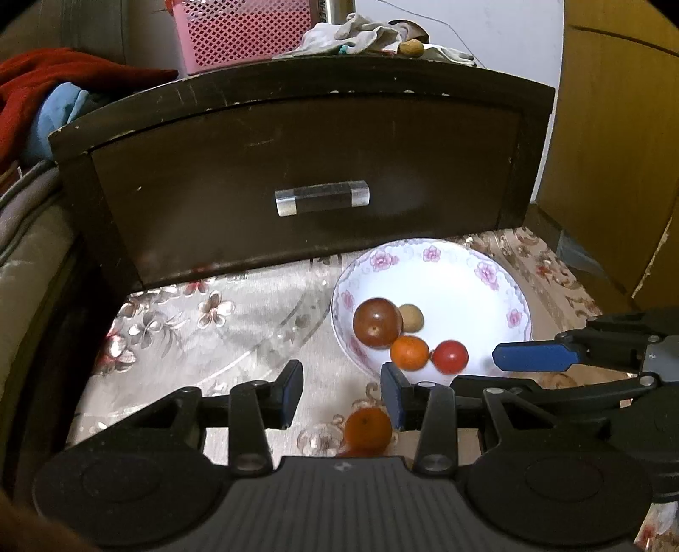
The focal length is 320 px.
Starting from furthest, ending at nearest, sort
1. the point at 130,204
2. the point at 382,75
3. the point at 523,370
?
the point at 130,204 > the point at 382,75 > the point at 523,370

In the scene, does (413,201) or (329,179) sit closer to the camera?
(329,179)

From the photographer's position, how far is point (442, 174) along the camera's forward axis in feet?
1.023

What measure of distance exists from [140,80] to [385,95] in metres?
0.343

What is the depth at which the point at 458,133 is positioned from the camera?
0.280m

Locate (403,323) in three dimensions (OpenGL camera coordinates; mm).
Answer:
(53, -26, -267)

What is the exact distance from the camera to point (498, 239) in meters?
0.367

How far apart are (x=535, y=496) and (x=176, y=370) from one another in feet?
0.965

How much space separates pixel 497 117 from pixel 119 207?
16.10 inches

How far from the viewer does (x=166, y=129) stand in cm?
22.3

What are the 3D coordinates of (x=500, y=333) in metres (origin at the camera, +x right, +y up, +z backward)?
(0.147, -0.037, -0.264)

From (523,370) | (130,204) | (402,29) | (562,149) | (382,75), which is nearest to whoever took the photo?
(523,370)

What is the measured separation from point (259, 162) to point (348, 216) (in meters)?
0.110

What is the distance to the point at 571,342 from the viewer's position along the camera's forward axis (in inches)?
5.51

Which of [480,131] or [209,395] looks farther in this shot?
[480,131]

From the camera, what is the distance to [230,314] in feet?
1.010

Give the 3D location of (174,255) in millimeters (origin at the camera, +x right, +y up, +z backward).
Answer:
(-184, 42, -313)

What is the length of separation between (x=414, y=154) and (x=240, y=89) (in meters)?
0.178

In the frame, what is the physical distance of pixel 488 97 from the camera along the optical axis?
25.0cm

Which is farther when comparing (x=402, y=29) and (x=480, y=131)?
(x=402, y=29)

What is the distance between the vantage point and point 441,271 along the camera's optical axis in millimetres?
323

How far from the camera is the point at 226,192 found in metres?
0.281

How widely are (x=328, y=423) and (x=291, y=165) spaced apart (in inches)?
9.00
